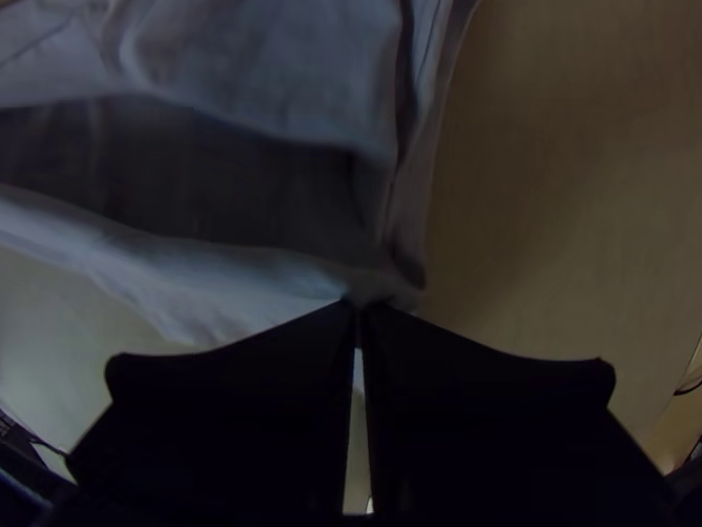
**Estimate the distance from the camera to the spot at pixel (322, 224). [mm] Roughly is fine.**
173 mm.

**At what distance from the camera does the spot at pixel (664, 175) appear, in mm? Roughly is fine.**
176 mm.

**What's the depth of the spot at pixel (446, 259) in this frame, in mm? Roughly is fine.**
The camera is 204 mm from the spot at pixel (446, 259).

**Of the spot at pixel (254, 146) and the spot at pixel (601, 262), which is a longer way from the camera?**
Probably the spot at pixel (601, 262).

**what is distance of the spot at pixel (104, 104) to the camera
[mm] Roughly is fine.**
That's 158 mm.

